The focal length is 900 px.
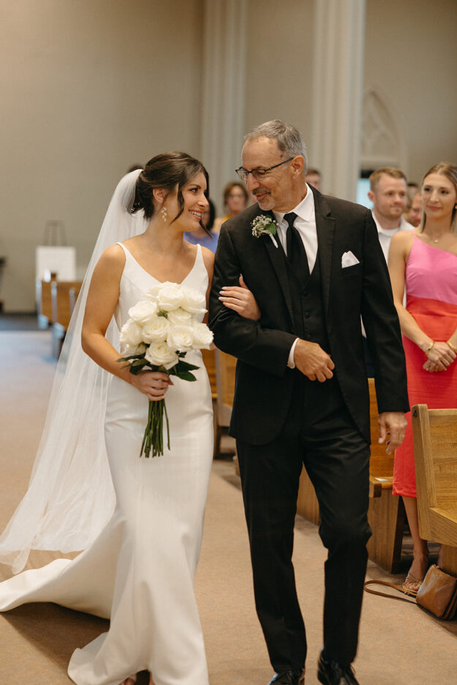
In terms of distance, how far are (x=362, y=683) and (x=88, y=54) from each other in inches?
668

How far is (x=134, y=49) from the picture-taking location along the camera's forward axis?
18.6m

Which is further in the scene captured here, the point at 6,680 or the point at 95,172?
the point at 95,172

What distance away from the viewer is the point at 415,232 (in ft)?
15.5

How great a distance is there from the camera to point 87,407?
4223 mm

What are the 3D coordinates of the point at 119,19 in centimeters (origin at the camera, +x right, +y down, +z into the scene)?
(-222, -661, 1841)

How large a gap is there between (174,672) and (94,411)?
1409mm

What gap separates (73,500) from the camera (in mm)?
4330

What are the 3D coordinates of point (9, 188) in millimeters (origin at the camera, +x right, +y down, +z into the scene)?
(-4453, -3121, 18301)

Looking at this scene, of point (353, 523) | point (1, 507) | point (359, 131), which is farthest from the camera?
point (359, 131)

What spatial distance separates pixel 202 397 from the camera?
335 centimetres

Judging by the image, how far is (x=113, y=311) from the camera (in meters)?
3.42

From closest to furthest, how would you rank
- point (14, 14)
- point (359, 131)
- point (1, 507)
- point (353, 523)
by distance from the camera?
1. point (353, 523)
2. point (1, 507)
3. point (359, 131)
4. point (14, 14)

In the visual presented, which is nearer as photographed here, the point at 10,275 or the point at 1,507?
the point at 1,507

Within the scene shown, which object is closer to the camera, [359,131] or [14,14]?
[359,131]

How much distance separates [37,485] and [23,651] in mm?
985

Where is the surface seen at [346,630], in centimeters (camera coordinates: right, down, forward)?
(40, 97, 304)

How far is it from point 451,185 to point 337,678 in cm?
253

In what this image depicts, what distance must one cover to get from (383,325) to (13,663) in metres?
1.91

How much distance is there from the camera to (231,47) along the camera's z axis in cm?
1823

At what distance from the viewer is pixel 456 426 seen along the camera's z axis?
4.15 m

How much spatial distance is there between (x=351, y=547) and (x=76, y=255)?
54.5ft

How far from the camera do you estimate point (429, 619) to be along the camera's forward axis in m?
4.08
